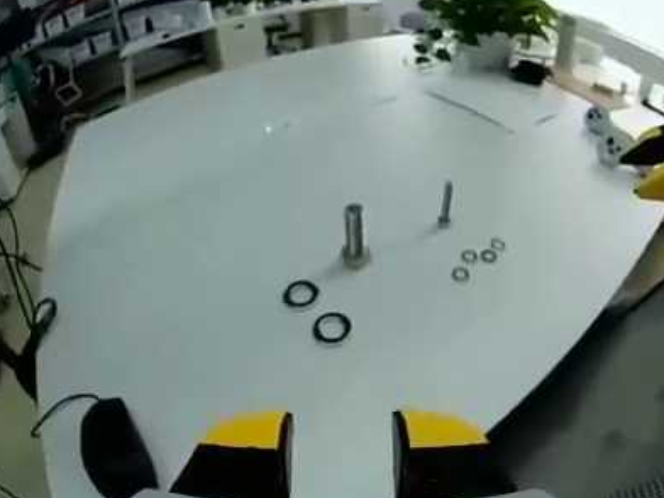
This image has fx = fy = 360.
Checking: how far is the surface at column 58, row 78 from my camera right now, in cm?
375.5 cm
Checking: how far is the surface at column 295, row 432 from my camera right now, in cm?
25.6 cm
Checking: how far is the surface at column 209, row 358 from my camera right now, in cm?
31.0 cm
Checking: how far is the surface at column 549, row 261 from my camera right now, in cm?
35.8 cm
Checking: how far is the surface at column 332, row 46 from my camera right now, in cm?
116.8 cm
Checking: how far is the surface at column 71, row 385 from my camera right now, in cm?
28.3 cm
